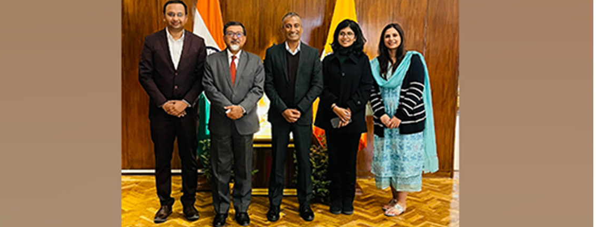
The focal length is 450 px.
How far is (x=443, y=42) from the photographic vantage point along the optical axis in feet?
14.7

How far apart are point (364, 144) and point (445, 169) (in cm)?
105

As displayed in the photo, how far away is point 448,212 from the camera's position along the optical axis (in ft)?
11.5

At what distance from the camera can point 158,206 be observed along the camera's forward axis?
3.52 m

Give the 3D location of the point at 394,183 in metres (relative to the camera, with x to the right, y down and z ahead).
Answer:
(0.70, 0.53, 3.43)

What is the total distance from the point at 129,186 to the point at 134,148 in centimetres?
55

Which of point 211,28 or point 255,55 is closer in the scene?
point 255,55

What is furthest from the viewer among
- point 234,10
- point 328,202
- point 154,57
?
point 234,10

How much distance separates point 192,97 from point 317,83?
0.86 meters

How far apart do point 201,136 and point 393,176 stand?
173 centimetres

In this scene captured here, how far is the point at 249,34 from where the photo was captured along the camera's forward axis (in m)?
4.42

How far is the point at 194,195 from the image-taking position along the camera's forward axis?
321 cm

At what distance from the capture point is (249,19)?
4.40 meters

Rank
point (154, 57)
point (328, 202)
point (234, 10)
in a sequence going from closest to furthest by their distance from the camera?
point (154, 57), point (328, 202), point (234, 10)

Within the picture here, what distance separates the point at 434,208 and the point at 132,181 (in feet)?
9.18

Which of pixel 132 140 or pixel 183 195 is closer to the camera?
pixel 183 195

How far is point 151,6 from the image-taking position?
435cm

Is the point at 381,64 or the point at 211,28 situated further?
the point at 211,28

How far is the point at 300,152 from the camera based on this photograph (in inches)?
125

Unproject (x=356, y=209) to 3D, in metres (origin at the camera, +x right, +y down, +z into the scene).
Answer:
(0.42, 0.75, 3.52)

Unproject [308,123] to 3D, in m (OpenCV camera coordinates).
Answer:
(0.04, 0.07, 3.15)

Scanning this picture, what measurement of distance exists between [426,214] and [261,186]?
1.37 metres

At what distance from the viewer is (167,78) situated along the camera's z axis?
296 cm
